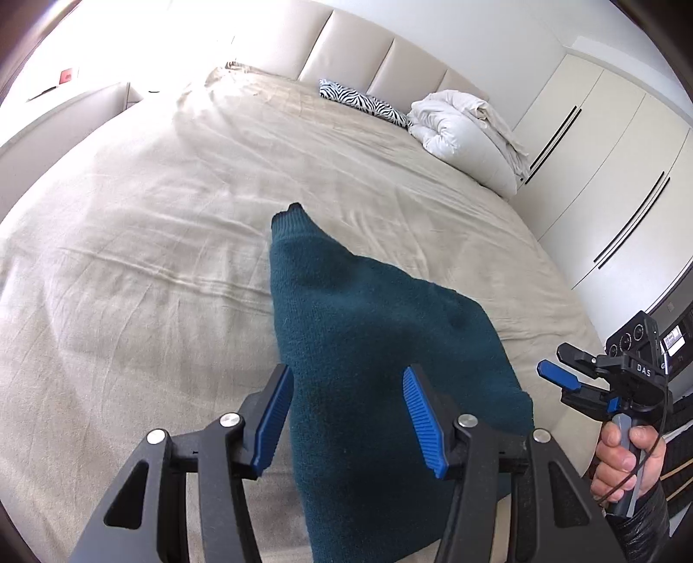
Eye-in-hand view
The camera sees the point at (503, 243) at a depth of 0.642 m.
In this image, the depth of the dark teal knitted sweater at pixel (368, 338) is roughly 0.166 m.
A straight line from the bundled white duvet at pixel (468, 134) to the wide bed at pixel (151, 269) would be 1.298 m long.
Relative to the camera, the point at (347, 204) sits at a depth of 0.375 m.
Judging by eye, the zebra-striped pillow at pixel (364, 101) is 1.197 m from the camera.
